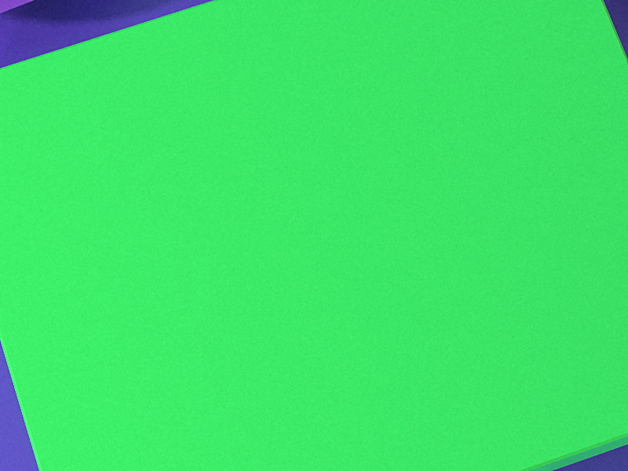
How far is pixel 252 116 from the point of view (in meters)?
0.413

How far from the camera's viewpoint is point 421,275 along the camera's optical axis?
402 millimetres

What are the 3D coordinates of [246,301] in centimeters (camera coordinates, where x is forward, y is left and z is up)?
(40.1, 1.7, -1.7)

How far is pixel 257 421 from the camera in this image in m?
0.393

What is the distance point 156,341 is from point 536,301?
98 millimetres

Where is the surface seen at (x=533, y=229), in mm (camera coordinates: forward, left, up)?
(405, -57, 2)

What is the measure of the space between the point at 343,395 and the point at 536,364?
1.97 inches

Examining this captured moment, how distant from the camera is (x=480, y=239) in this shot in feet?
1.328

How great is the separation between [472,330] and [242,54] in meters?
0.096

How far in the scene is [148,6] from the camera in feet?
1.545

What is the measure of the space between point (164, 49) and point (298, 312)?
0.264ft

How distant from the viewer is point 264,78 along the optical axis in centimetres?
41.6

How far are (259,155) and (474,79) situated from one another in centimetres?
6.1

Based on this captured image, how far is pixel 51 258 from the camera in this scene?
0.403m

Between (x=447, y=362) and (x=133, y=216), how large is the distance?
9.0 cm

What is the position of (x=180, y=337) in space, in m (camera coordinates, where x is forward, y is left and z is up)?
(0.398, 0.034, -0.026)

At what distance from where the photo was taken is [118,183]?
408 mm

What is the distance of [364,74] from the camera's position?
1.364 feet

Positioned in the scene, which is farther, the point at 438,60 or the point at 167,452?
the point at 438,60
